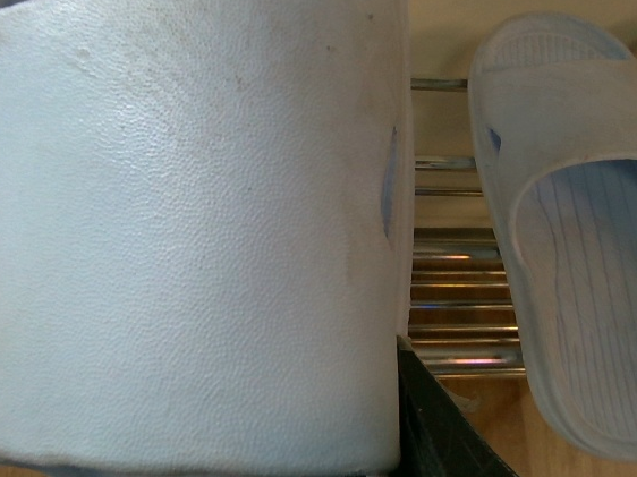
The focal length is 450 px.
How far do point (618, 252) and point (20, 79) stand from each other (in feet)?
0.809

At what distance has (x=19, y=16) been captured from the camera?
0.068 metres

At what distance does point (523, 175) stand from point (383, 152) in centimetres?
15.7

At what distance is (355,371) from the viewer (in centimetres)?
6.4

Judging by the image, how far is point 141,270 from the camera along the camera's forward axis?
6.0 centimetres

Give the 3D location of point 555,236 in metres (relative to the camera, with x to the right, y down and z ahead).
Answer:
(0.118, -0.001, 0.222)

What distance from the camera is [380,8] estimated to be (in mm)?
74

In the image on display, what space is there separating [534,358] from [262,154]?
0.638 feet

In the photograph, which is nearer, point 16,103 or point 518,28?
point 16,103

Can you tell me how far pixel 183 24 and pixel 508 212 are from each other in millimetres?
186

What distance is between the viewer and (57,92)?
0.065 metres

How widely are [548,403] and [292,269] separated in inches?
7.53

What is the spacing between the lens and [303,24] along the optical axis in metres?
0.065

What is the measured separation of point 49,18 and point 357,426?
0.241 feet

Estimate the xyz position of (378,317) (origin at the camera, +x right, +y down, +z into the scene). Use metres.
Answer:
(0.009, 0.012, 0.070)

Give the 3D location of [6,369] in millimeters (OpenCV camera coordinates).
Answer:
(-46, 19, 66)

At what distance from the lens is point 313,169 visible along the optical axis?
6.4cm

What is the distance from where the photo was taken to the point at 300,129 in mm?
64

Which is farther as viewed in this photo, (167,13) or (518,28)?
(518,28)

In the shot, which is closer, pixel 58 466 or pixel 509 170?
pixel 58 466

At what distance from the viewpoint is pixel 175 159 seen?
0.201 ft
